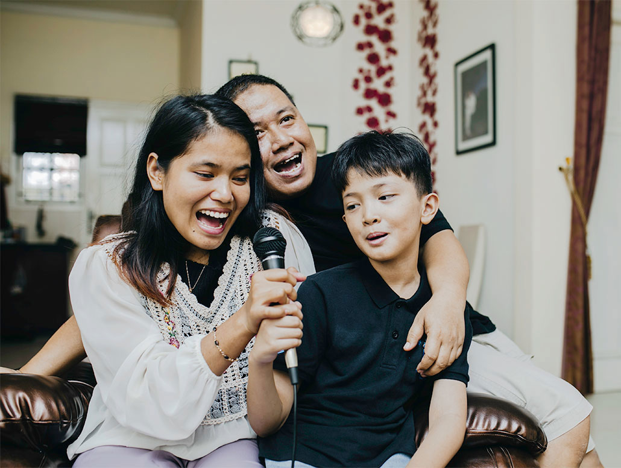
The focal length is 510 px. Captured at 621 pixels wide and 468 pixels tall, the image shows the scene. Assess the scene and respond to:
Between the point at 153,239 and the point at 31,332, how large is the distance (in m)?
4.80

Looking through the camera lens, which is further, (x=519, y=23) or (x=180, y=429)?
(x=519, y=23)

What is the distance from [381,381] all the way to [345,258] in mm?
642

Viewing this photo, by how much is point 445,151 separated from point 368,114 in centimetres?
83

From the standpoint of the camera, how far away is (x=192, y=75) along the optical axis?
16.7 ft

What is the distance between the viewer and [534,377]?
57.7 inches

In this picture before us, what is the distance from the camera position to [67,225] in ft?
20.9

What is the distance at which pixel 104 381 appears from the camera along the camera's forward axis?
1.14 metres

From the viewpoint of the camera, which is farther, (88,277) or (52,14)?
(52,14)

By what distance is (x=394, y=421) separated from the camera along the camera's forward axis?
1.16 meters

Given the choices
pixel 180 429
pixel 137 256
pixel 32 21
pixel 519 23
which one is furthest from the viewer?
pixel 32 21

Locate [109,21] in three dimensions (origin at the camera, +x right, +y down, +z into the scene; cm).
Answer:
(-241, -255, 616)

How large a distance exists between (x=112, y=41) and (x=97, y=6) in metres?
0.40

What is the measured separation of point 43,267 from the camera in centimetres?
540

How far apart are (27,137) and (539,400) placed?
254 inches

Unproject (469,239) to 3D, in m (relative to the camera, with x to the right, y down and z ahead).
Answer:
(1.16, 0.04, 3.73)

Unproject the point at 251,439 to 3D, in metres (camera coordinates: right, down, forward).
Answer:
(-0.14, 0.49, 1.22)

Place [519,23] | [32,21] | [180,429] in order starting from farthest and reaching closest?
[32,21], [519,23], [180,429]

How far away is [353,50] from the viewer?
4.67 m

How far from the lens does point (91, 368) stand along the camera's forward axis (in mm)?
1616

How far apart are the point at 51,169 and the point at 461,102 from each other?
16.3ft

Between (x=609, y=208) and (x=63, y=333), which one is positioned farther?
(x=609, y=208)

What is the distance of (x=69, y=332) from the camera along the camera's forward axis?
1.38 metres
